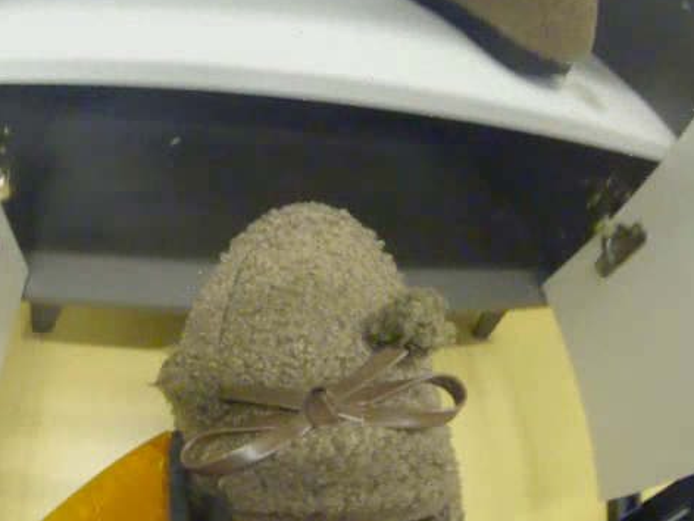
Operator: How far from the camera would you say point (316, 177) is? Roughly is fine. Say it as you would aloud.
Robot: nineteen inches
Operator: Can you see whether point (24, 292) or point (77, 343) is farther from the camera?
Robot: point (77, 343)
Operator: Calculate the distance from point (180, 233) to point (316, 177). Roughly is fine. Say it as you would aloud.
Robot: six inches
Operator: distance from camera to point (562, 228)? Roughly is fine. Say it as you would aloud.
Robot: eighteen inches
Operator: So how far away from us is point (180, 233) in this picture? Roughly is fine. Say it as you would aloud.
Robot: fifteen inches
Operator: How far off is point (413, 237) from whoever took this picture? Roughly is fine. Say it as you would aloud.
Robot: nineteen inches
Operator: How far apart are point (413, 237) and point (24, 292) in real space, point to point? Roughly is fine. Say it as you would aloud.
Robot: fourteen inches
